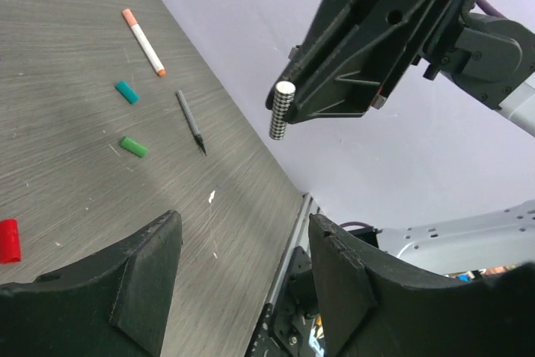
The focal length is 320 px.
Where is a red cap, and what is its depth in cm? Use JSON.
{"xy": [8, 243], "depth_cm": 22.5}
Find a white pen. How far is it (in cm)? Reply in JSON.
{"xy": [156, 63], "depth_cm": 50.0}
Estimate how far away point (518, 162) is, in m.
0.597
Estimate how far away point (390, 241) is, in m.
0.407
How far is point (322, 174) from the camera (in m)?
0.722
